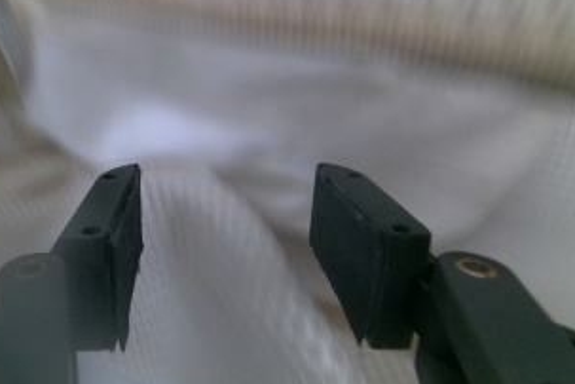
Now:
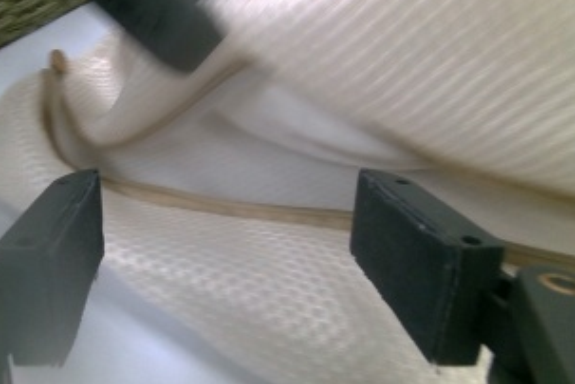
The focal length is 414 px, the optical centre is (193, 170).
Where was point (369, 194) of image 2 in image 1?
on the gripper
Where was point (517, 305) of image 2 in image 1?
on the gripper
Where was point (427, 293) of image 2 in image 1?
on the gripper
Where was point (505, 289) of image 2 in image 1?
on the gripper
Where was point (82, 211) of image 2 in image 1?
on the gripper
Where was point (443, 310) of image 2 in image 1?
on the gripper
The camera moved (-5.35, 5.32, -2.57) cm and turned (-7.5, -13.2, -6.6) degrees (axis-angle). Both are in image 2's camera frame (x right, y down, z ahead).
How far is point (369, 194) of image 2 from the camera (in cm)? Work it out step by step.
Same point in image 1: it moves with the camera, so can't triangulate
Depth by eye ≈ 9.4 cm
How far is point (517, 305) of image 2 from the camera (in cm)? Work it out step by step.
Same point in image 1: it moves with the camera, so can't triangulate
Depth by eye ≈ 6.0 cm
